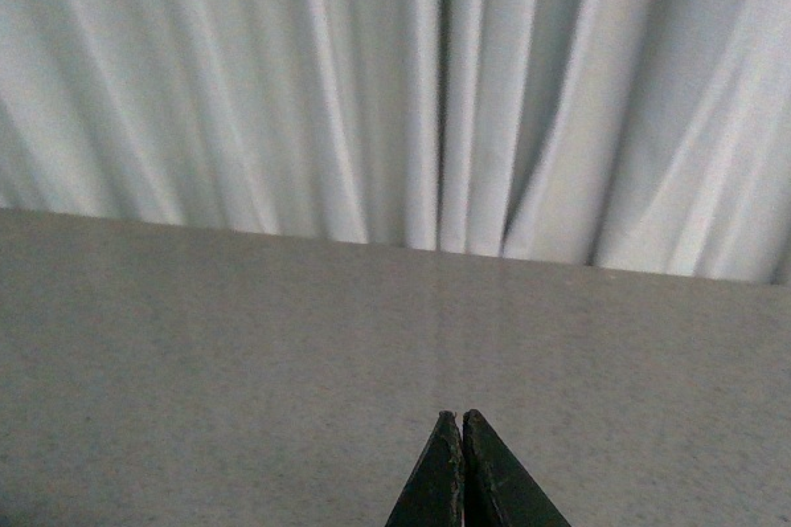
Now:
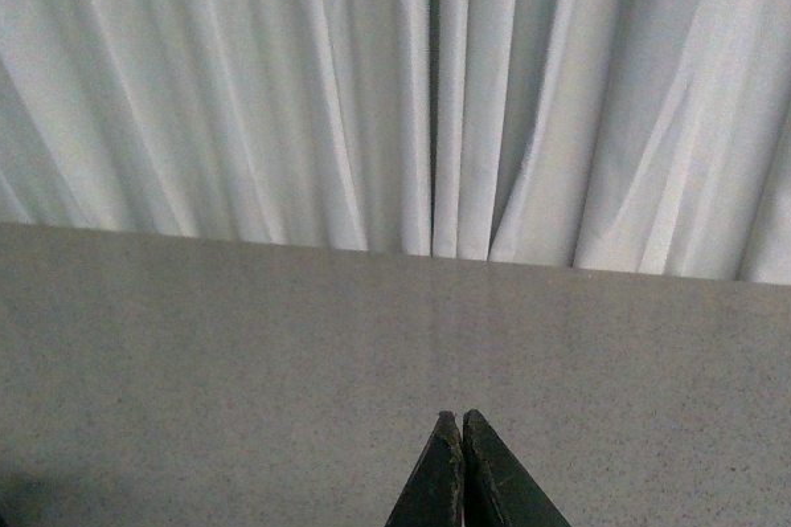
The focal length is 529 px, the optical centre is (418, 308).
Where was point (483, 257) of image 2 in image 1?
[495, 253]
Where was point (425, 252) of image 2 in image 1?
[431, 245]
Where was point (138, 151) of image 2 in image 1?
[118, 132]
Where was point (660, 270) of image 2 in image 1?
[690, 272]
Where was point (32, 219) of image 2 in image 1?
[6, 203]
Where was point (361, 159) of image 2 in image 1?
[362, 144]
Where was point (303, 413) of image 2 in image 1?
[295, 438]
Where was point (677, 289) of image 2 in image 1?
[709, 293]
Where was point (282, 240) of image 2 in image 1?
[275, 229]
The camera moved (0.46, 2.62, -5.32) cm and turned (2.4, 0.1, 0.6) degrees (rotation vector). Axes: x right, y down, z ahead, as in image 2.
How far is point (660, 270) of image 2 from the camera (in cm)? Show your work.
In image 1: (690, 272)
Lens distortion: small
Without the rotation = (690, 272) rotated by (-2.4, -0.1, -0.6) degrees = (688, 291)
Parallax in x = 688 - 660 = 28 px
Pixels from centre = 688 - 418 = 270 px
Depth = (focal length · move right - pixels from centre · move ahead) / parallax = (529 · 0.46 - 270 · (-5.32)) / 28 = (243.34 - (-1436.4)) / 28 = 1679.74 / 28 = 60.0 cm
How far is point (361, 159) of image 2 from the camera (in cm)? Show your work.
In image 1: (362, 144)
Lens distortion: small
Without the rotation = (362, 144) rotated by (-2.4, -0.1, -0.6) degrees = (360, 169)
Parallax in y = 169 - 159 = 10 px
Pixels from centre = 169 - 308 = -139 px
Depth = (focal length · move down - pixels from centre · move ahead) / parallax = (529 · 2.62 - (-139) · (-5.32)) / 10 = (1385.98 - 739.48) / 10 = 646.5 / 10 = 64.7 cm
